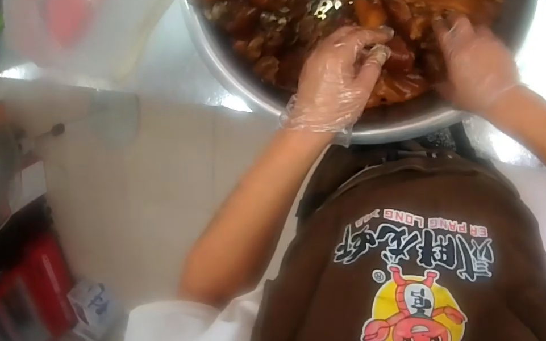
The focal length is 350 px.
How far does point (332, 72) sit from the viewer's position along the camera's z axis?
36.3 centimetres

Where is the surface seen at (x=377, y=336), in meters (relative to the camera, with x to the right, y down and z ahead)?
(0.064, 0.113, 0.209)

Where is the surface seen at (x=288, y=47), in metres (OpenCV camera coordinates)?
(0.017, -0.196, 0.535)

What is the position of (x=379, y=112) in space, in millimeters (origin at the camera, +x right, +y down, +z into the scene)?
(177, -99, 562)

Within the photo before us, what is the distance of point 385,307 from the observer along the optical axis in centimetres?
22.5

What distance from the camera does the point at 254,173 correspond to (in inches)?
15.33

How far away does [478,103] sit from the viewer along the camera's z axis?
34.8 cm

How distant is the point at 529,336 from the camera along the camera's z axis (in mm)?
168

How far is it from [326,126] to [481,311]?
0.801 ft

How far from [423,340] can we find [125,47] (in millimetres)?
811

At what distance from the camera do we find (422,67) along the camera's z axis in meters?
0.50

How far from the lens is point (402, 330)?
21.2 cm

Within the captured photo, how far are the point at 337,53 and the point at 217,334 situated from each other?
0.982 ft

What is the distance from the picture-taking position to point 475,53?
35.7 centimetres

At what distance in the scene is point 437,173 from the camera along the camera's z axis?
0.33 meters
